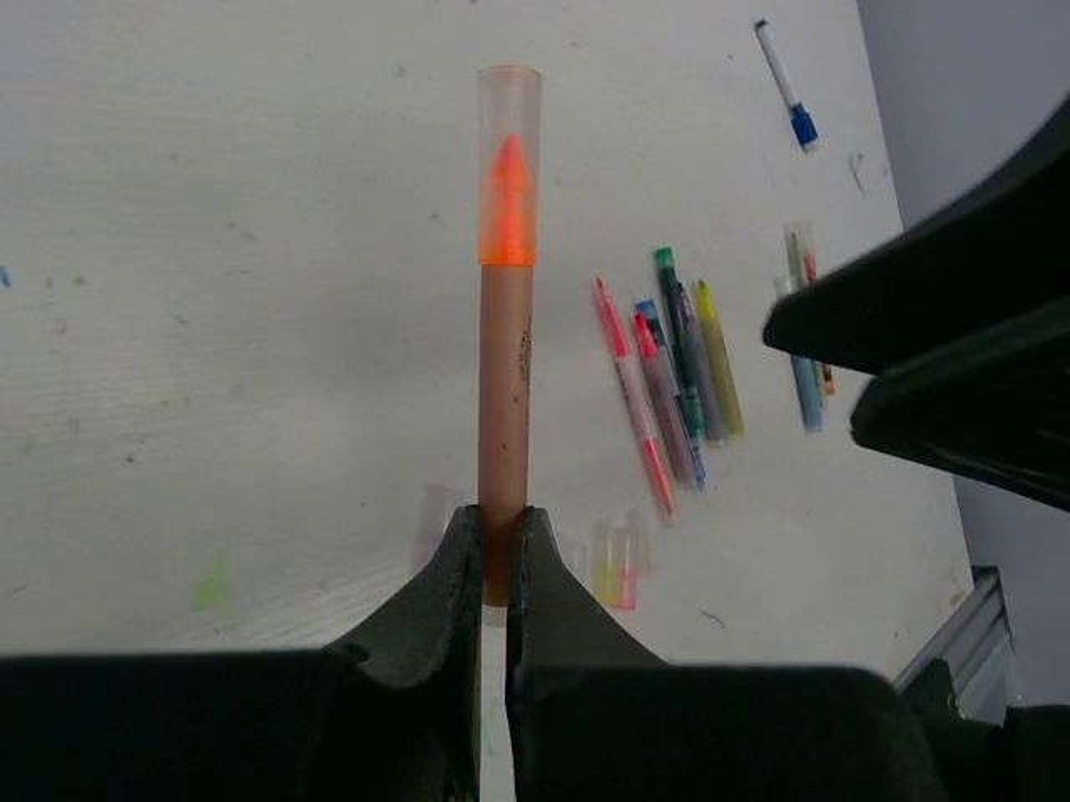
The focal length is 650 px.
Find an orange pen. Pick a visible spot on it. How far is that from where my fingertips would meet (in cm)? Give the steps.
Where the fingertips would meet: pixel (509, 514), depth ≈ 14.8 cm
Orange pen: pixel (510, 91), depth ≈ 13.1 cm
Ahead = object depth − fingertip depth = 13.1 − 14.8 = -1.7 cm
Right of the fingertips ≈ 0.1 cm
Down from the fingertips ≈ -8.8 cm
Total distance = √(ahead² + right² + down²) = √((-1.7)² + 0.1² + (-8.8)²) = 9.0 cm
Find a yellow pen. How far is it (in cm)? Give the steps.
Pixel: (708, 313)
Edge pixels: (699, 281), (738, 438)
Size in the image = √((738 − 699)² + (438 − 281)²) = 162 px
True size ≈ 10.3 cm
Depth = focal length × true size / size in the image = 650 × 10.3 / 162 = 41.3 cm
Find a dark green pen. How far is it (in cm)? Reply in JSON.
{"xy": [662, 258], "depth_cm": 39.1}
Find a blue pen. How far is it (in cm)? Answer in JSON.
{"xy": [644, 308], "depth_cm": 37.5}
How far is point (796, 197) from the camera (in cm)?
52.6
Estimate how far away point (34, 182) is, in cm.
19.9
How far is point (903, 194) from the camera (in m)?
0.707
